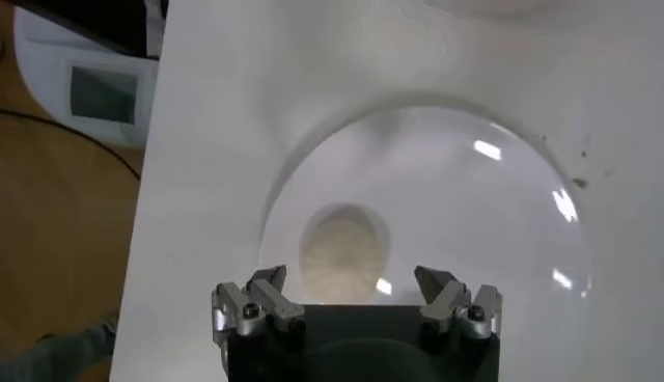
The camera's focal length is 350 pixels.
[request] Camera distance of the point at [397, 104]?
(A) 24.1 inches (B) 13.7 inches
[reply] B
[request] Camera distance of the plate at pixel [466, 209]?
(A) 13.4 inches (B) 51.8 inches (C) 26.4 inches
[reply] A
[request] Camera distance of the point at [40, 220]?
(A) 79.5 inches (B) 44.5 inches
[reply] B
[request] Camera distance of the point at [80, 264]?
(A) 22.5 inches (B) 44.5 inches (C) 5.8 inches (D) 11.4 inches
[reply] B
